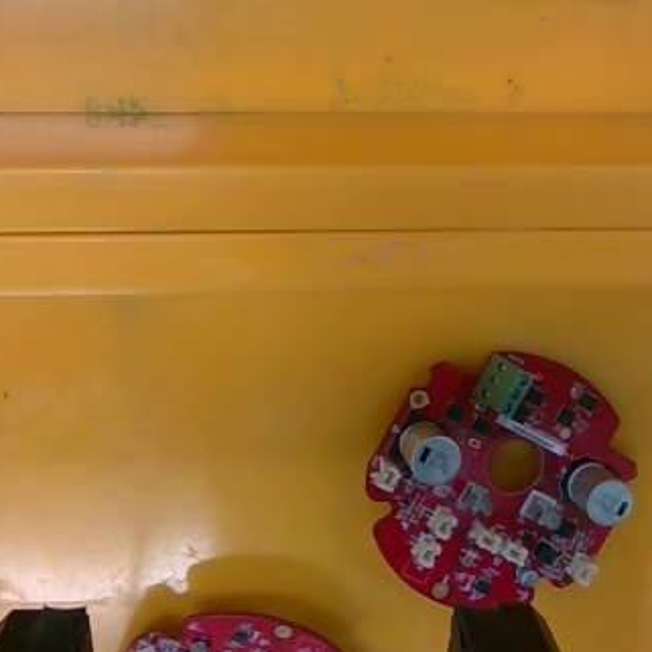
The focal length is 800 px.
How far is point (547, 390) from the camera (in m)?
0.266
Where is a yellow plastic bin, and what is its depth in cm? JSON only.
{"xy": [193, 100], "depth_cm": 23.8}
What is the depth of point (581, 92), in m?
0.243
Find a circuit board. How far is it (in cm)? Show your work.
Pixel: (449, 520)
Edges: (439, 600), (563, 367)
Size in pixels = √((563 - 439)² + (600 - 367)²) = 264 px
Real size ≈ 9.1 cm
Distance = focal length × real size / size in pixels = 800 × 9.1 / 264 = 27.6 cm
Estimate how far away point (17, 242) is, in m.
0.181
